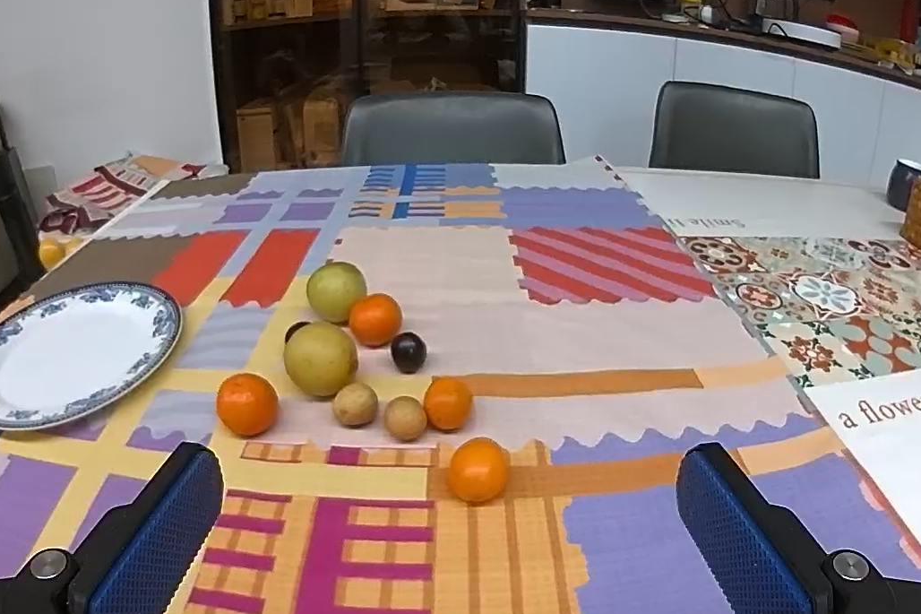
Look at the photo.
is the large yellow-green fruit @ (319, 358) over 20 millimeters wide Yes
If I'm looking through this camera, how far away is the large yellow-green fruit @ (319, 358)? 13.6 inches
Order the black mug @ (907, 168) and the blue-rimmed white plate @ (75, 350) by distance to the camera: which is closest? The blue-rimmed white plate
